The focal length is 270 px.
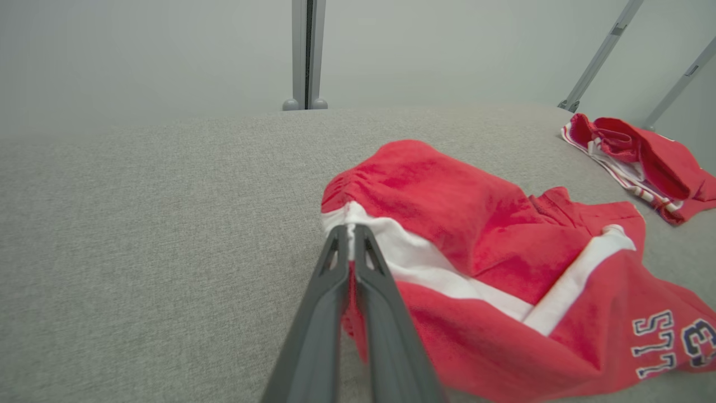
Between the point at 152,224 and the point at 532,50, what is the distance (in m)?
1.06

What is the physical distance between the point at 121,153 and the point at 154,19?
392 mm

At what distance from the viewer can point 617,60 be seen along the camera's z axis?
3.155 ft

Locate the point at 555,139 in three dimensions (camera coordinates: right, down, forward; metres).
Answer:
(0.291, -0.111, 0.398)

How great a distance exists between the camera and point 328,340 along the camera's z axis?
0.208ft

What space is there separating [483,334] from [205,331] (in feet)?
0.46

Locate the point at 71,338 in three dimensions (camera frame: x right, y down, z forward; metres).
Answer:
(-0.149, 0.065, 0.134)

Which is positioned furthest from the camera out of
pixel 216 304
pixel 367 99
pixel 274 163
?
pixel 367 99

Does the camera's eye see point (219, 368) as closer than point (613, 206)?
Yes

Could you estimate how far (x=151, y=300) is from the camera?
6.03 inches

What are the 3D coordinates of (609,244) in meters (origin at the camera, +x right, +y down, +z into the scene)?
(0.151, 0.018, 0.160)

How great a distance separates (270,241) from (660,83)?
1.79m

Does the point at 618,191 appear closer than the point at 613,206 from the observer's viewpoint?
No

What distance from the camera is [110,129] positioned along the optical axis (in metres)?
0.28

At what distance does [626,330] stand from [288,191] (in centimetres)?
24.2

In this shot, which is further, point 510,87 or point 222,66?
point 510,87

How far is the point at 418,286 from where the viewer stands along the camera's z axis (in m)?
0.10

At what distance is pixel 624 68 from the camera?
1.00 meters

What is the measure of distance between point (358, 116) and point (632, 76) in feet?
4.51

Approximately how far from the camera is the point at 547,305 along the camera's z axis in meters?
0.14

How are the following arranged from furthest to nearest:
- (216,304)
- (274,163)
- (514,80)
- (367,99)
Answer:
1. (514,80)
2. (367,99)
3. (274,163)
4. (216,304)

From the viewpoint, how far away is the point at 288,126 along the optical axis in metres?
0.32

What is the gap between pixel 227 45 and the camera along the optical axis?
1.774 ft
